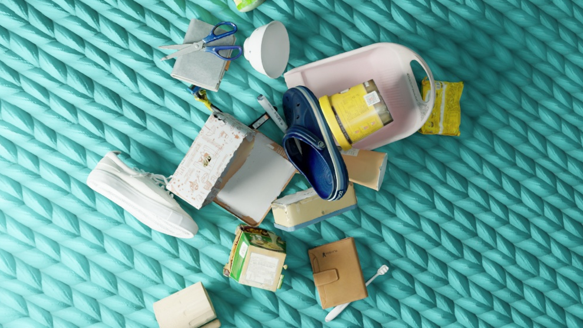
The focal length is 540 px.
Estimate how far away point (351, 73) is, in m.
1.053
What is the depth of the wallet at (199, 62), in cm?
111.7
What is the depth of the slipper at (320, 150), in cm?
107.2
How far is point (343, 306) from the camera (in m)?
1.176
